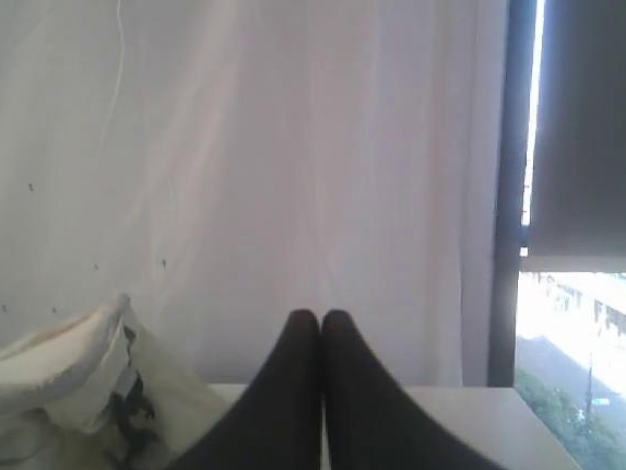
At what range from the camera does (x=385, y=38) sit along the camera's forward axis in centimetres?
71.5

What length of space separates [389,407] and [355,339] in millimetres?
25

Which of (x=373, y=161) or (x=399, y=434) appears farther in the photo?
(x=373, y=161)

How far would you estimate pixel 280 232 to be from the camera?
0.75 m

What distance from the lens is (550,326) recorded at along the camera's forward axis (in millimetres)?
983

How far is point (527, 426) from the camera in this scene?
0.67 metres

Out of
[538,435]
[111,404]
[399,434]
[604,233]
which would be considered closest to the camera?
[399,434]

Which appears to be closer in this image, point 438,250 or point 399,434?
point 399,434

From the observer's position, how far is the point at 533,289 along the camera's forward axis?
96.9cm

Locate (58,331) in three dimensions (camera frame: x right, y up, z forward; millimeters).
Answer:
(-265, -100, 565)

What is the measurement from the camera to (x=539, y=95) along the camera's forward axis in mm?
847

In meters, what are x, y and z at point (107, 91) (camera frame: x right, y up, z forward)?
(-0.278, 0.195, 0.725)

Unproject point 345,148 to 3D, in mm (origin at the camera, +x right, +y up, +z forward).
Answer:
(45, 119, 734)

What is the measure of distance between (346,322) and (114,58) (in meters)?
0.72

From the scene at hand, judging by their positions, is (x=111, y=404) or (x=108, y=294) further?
(x=108, y=294)

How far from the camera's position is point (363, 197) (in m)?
0.75

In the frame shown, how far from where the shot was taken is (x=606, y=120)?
848mm

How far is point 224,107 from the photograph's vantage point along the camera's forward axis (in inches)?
28.59

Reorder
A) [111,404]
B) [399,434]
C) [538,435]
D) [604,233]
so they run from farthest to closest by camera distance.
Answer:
1. [604,233]
2. [538,435]
3. [111,404]
4. [399,434]

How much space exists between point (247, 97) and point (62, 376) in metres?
0.44

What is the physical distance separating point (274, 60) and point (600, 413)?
2.777 ft

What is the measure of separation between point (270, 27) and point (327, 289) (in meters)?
0.36

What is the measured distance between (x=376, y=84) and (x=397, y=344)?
368 millimetres
